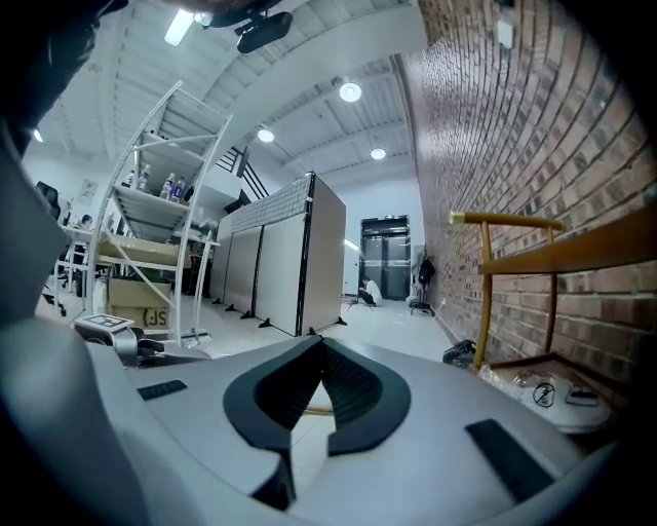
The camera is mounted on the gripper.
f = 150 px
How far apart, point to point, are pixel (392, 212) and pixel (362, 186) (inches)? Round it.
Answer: 72 in
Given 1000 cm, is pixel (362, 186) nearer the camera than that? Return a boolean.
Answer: true
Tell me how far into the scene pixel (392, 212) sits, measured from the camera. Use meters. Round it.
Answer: 5.56 m
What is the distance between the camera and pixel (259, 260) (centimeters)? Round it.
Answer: 204 cm
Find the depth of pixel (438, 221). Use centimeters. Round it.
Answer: 231 cm
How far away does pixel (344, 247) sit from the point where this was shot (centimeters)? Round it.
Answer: 226 cm
